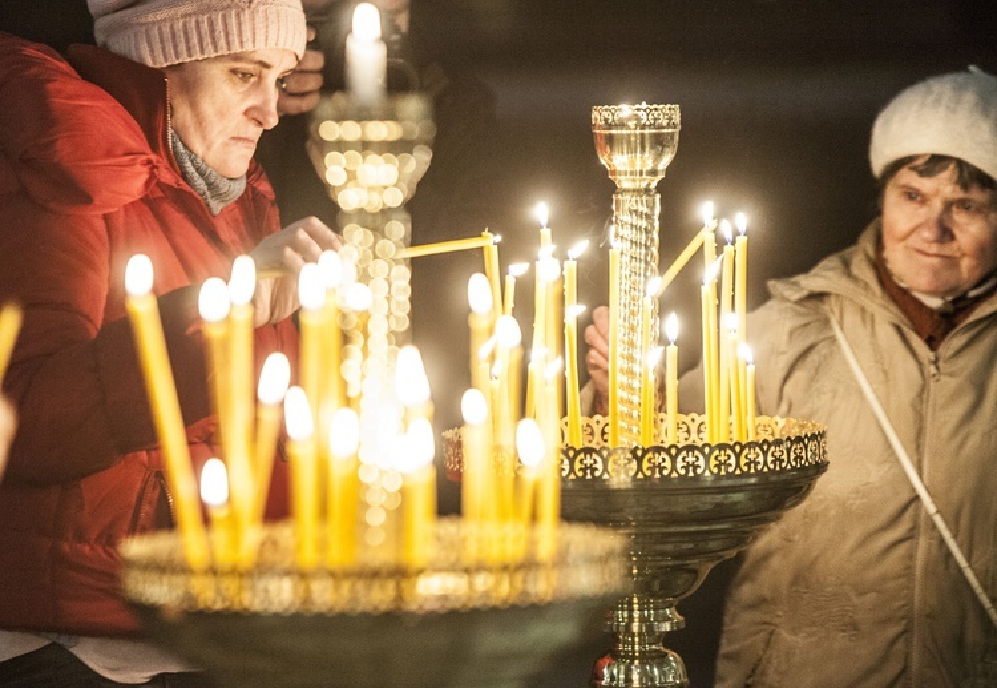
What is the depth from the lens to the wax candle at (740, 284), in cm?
361.0
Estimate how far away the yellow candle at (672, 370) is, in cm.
360.5
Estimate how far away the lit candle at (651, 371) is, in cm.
354.1
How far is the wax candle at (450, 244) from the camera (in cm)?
343.2
